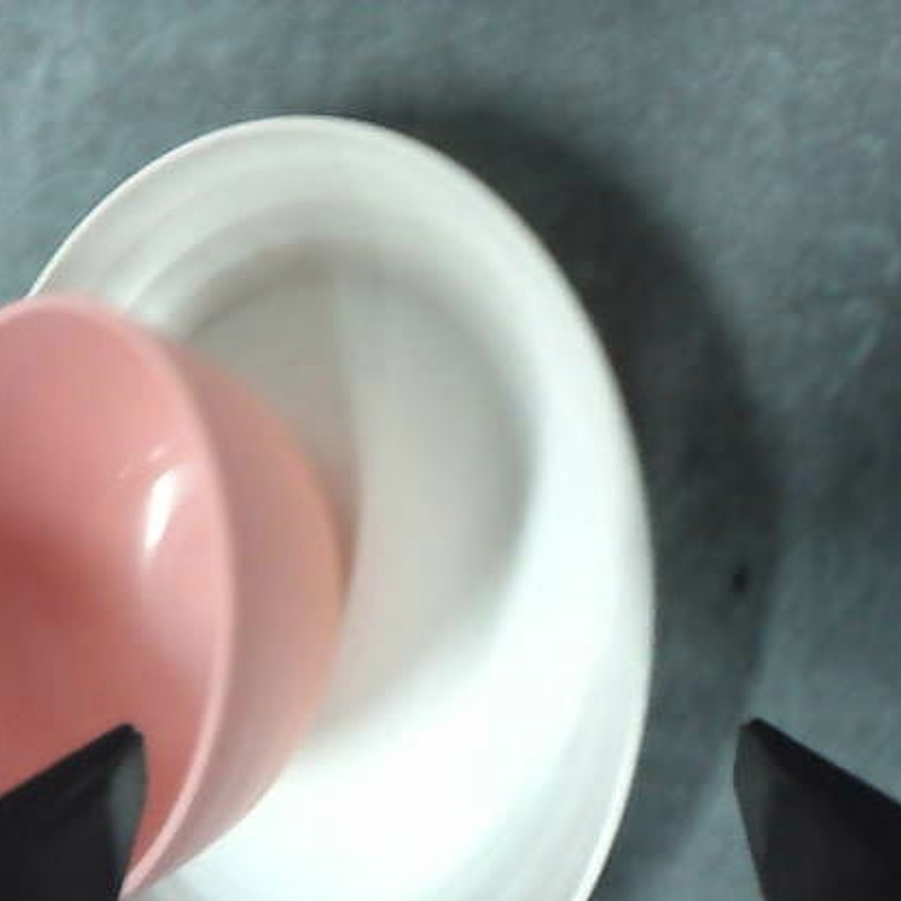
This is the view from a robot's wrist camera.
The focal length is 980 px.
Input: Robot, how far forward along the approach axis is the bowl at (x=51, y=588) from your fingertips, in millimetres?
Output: Approximately 127 mm.
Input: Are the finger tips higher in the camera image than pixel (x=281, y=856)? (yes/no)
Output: Yes.
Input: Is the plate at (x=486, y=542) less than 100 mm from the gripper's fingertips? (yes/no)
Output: Yes
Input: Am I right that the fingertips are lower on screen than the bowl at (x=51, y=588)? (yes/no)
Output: Yes.
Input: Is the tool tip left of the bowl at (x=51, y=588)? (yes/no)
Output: No
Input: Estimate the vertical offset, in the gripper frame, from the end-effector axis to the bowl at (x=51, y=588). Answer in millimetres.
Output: Down by 37 mm.
